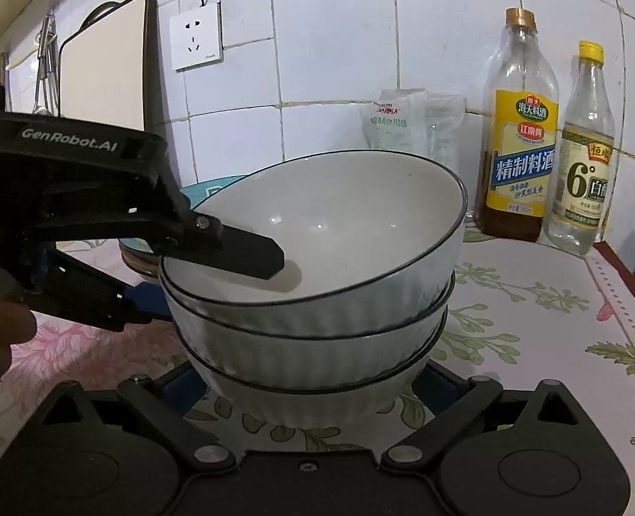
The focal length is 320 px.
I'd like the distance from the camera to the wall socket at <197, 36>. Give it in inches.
14.3 in
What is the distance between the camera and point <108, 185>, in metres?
0.082 m
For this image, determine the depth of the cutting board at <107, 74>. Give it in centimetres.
39.9 cm
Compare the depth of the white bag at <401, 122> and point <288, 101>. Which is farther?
Point <288, 101>
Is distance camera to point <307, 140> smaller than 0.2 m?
Nope
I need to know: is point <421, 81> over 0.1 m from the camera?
Yep
